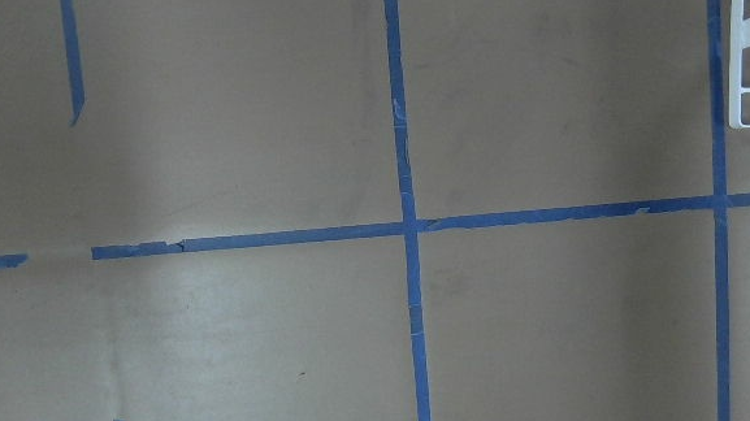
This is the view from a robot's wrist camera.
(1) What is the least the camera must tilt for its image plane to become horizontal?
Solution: ~4°.
